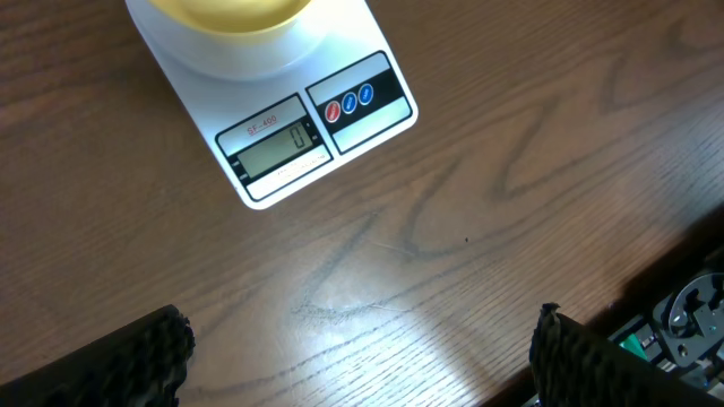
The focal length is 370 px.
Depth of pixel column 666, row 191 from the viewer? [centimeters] 36.0 cm.
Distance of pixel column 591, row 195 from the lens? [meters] 0.343 m.
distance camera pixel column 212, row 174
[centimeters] 27.8 cm.
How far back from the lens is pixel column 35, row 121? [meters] 0.255 m.
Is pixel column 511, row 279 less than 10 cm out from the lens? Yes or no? No.
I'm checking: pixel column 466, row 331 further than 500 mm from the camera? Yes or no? No.
